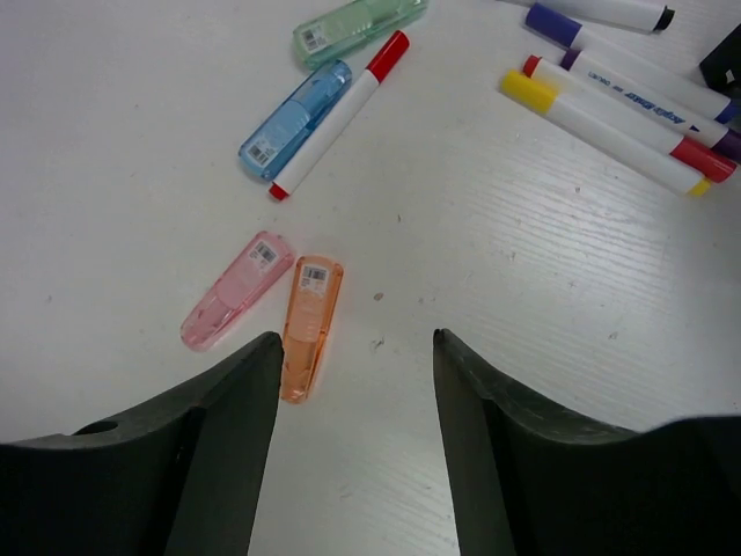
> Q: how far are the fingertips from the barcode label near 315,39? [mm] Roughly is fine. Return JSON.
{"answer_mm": 210}
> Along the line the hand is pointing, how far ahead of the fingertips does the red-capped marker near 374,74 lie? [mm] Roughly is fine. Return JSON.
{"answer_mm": 188}
